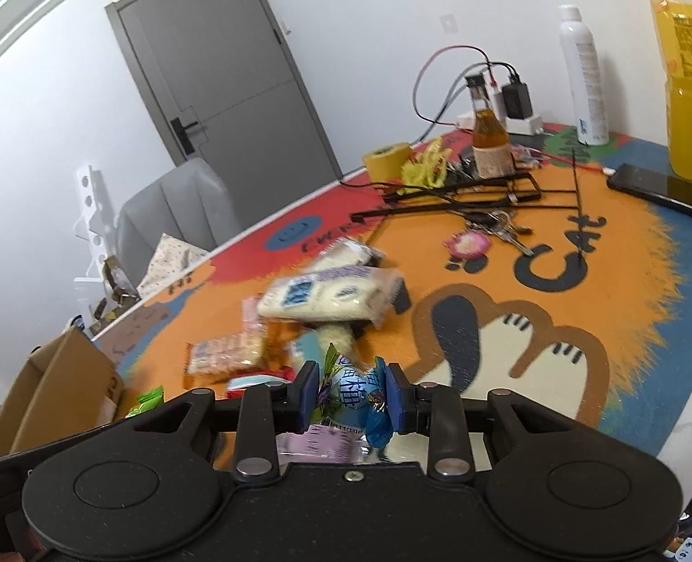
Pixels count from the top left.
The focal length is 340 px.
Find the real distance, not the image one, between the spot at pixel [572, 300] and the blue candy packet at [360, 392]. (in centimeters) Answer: 19.1 cm
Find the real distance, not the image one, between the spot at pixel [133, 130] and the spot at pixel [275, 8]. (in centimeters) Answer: 107.4 cm
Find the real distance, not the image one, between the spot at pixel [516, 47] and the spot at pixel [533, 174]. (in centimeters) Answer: 40.0 cm
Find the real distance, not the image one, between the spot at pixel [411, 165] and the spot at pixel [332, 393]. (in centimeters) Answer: 38.1 cm
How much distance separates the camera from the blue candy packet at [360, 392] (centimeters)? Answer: 12.6 cm
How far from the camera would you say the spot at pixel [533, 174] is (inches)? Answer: 15.5 in
